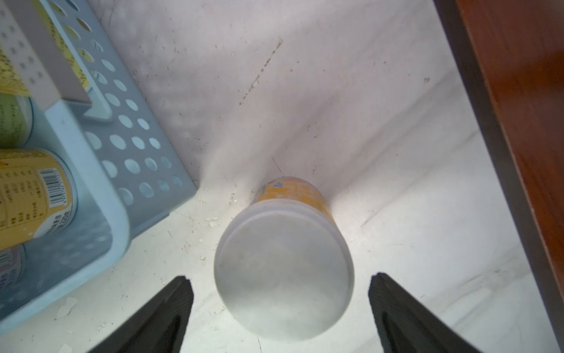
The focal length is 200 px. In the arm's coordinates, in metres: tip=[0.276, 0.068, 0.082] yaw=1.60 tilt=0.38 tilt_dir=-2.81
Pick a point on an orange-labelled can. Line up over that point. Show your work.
Orange-labelled can: at (283, 274)
Going straight down, the gripper lands at: (279, 285)
Gap right in the image ≈ 0.002 m
Gap up in the image ≈ 0.008 m
Image right, in the arm's axes = (cos(yaw), sin(yaw)) = (cos(1.60), sin(1.60)) = (-0.029, 1.000)
Image up, in the arm's axes = (-sin(yaw), cos(yaw)) = (-1.000, -0.029)
Move = gap right · image right + gap up · image up = 0.002 · (-0.029, 1.000) + 0.008 · (-1.000, -0.029) = (-0.008, 0.002) m
Target = tip + move = (0.276, 0.068) + (-0.008, 0.002) = (0.268, 0.070) m
Length of the move = √((-0.008)² + 0.002²) = 0.008 m
Lined up before moving (within 0.02 m)? 0.008 < 0.02, so yes
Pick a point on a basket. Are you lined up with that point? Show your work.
Basket: at (101, 189)
Going straight down, the gripper lands at: (279, 285)
Gap right in the image ≈ -0.074 m
Gap up in the image ≈ 0.045 m
Image right, in the arm's axes = (cos(yaw), sin(yaw)) = (cos(1.60), sin(1.60)) = (-0.029, 1.000)
Image up, in the arm's axes = (-sin(yaw), cos(yaw)) = (-1.000, -0.029)
Move = gap right · image right + gap up · image up = -0.074 · (-0.029, 1.000) + 0.045 · (-1.000, -0.029) = (-0.043, -0.075) m
Target = tip + move = (0.276, 0.068) + (-0.043, -0.075) = (0.233, -0.007) m
Length of the move = √((-0.043)² + (-0.075)²) = 0.086 m
Lined up (within 0.02 m)? 0.086 ≥ 0.02, so no
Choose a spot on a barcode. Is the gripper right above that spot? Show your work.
Barcode: at (52, 186)
Going straight down, the gripper lands at: (279, 285)
Gap right in the image ≈ -0.196 m
Gap up in the image ≈ 0.032 m
Image right, in the arm's axes = (cos(yaw), sin(yaw)) = (cos(1.60), sin(1.60)) = (-0.029, 1.000)
Image up, in the arm's axes = (-sin(yaw), cos(yaw)) = (-1.000, -0.029)
Move = gap right · image right + gap up · image up = -0.196 · (-0.029, 1.000) + 0.032 · (-1.000, -0.029) = (-0.026, -0.197) m
Target = tip + move = (0.276, 0.068) + (-0.026, -0.197) = (0.250, -0.129) m
Length of the move = √((-0.026)² + (-0.197)²) = 0.199 m
Lined up (within 0.02 m)? 0.199 ≥ 0.02, so no
